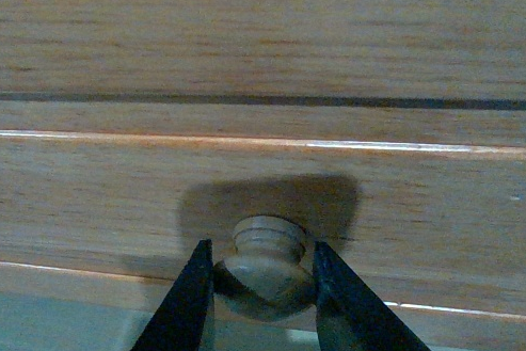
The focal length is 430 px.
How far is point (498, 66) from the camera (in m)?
0.063
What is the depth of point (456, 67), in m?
0.065
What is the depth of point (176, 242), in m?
0.119
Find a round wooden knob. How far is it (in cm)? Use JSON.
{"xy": [267, 274], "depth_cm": 8.7}
